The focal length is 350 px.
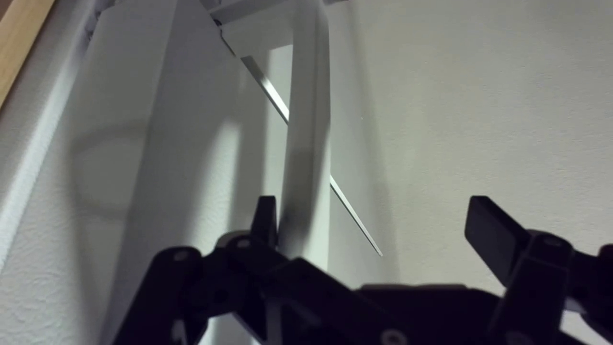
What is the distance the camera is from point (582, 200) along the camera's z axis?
0.817 metres

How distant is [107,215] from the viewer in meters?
0.158

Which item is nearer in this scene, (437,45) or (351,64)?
(351,64)

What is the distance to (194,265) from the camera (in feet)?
0.340

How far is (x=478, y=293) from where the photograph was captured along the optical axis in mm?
95

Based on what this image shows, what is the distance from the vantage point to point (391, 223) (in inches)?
37.14

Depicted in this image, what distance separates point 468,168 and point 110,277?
94.6cm

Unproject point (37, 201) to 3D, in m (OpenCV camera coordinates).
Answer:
(-0.126, 0.013, 0.164)

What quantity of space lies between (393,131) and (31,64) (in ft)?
3.140

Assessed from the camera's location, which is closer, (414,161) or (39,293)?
(39,293)

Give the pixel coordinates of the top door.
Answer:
(205, 125)

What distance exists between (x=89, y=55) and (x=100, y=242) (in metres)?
0.117

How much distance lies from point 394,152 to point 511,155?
29.9 cm

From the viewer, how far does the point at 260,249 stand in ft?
0.370

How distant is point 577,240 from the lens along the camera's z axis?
784 millimetres

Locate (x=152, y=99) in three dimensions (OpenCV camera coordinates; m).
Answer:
(-0.081, -0.038, 0.182)

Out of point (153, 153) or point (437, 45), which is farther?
point (437, 45)

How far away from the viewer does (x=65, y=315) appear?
14.1cm
